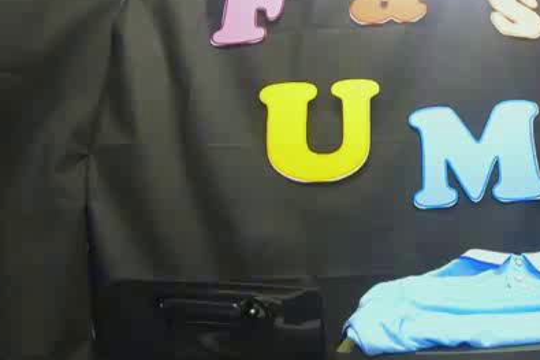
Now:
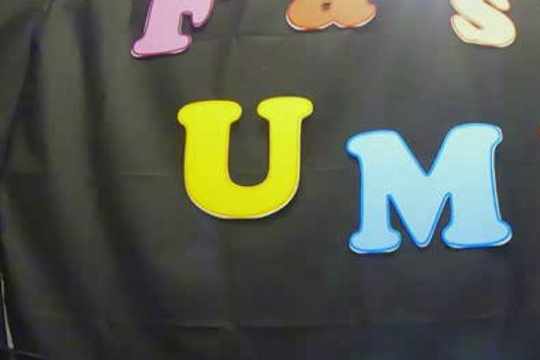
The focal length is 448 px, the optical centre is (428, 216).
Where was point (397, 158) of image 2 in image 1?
[452, 128]
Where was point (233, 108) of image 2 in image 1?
[309, 89]
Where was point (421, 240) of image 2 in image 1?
[475, 196]
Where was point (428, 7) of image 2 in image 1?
[470, 5]
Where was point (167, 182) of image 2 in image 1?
[251, 152]
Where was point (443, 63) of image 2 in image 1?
[485, 52]
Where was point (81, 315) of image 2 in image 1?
[165, 271]
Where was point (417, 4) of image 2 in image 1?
[460, 3]
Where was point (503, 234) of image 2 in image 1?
out of view
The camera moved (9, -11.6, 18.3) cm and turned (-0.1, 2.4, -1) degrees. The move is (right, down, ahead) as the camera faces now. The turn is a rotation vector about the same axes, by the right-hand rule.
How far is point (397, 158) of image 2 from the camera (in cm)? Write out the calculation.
Match in image 1: (452, 128)
Lens distortion: too large to triangulate
Depth by eye ≈ 99.3 cm
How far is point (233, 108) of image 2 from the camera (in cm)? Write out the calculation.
Match in image 1: (309, 89)
Lens distortion: too large to triangulate
Depth by eye ≈ 95.5 cm
